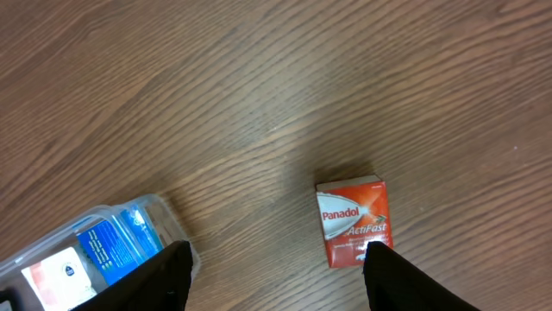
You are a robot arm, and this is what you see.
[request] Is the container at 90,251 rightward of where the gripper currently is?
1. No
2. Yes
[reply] 1
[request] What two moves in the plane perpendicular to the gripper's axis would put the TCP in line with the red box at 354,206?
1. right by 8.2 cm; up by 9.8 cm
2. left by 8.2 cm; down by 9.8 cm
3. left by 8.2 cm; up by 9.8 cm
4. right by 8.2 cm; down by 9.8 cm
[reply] 4
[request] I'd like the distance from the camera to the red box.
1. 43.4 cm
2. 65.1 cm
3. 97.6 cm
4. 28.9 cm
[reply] 4
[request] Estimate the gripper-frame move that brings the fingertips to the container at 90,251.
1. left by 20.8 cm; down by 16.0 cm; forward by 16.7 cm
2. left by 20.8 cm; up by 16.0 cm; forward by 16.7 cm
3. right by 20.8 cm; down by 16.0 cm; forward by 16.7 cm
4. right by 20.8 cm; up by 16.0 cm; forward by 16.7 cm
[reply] 1
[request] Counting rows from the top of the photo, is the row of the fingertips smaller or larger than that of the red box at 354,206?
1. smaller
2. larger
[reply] 2
